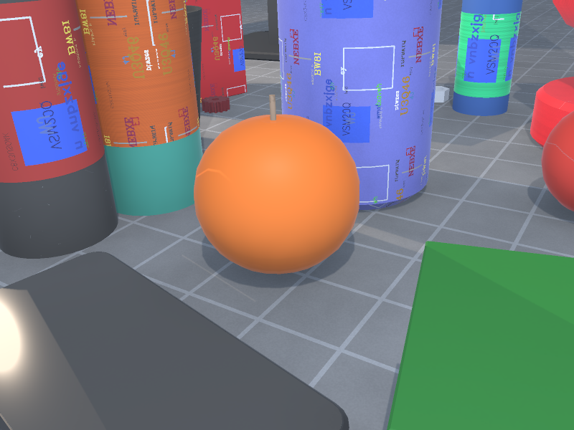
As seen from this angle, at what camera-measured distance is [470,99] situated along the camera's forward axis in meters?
0.45

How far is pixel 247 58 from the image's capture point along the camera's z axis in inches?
27.62

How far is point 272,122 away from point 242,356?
9.4 cm

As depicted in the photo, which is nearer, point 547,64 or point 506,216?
point 506,216

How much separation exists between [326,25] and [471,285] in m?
0.17

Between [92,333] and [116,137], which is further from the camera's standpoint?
[116,137]

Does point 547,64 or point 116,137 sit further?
point 547,64

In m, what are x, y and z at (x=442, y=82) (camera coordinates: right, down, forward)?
(0.156, -0.134, 0.554)

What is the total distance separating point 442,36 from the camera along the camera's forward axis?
80.1cm

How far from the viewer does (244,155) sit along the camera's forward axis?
0.695 feet

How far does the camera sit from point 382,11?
249 millimetres

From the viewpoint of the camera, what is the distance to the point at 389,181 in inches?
11.35

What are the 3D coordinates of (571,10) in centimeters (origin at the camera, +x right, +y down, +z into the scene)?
(18.6, -13.4, 36.1)

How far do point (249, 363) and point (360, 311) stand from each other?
0.06 m

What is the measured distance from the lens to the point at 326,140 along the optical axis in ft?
0.73

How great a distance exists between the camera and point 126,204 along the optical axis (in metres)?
0.30

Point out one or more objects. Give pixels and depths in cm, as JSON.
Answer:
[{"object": "gear", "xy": [215, 104], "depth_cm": 48.1}]

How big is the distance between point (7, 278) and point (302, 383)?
15.6 cm
